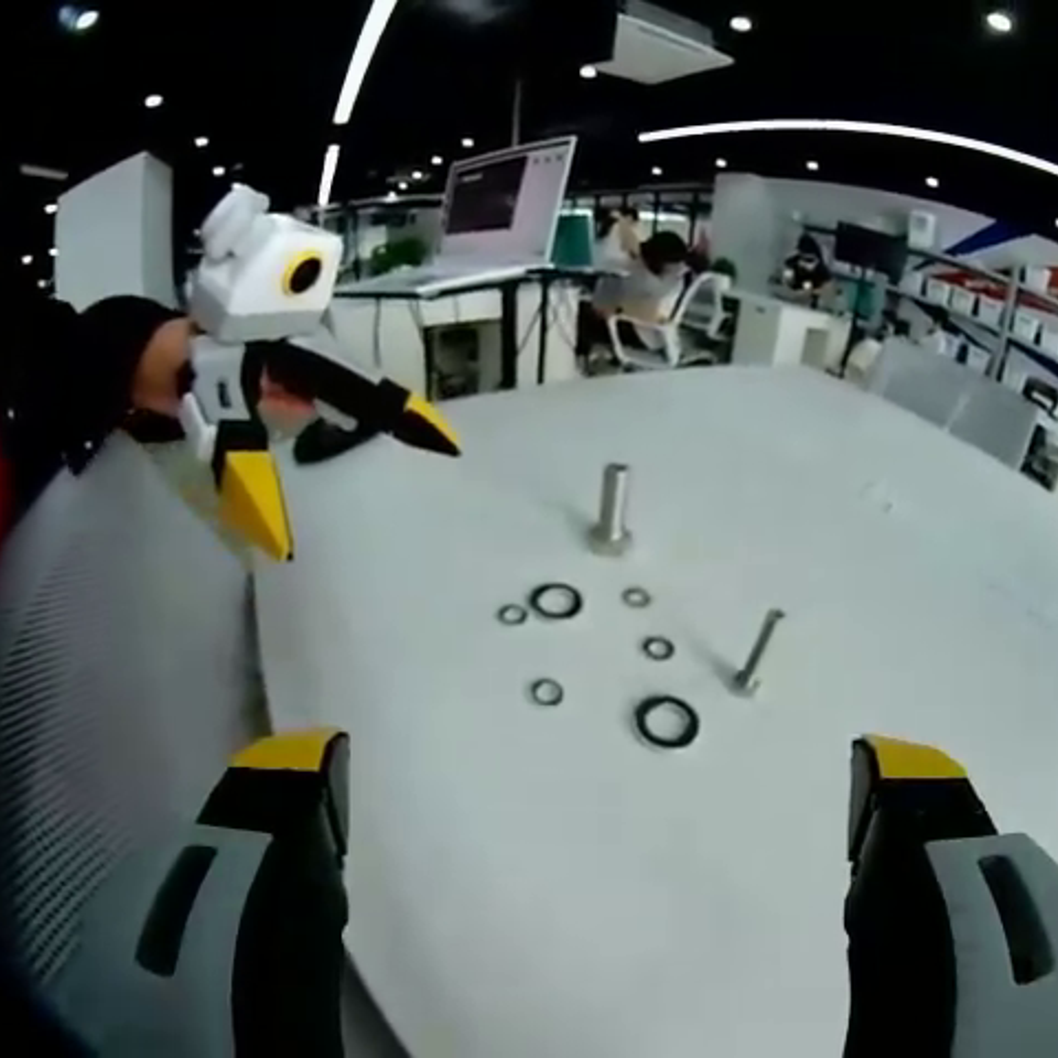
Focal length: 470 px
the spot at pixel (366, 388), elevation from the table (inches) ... 5
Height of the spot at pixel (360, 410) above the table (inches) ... 5
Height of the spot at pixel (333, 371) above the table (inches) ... 6
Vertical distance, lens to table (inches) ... 8
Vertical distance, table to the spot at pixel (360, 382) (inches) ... 5
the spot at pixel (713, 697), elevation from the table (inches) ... 0
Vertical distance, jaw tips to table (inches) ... 3
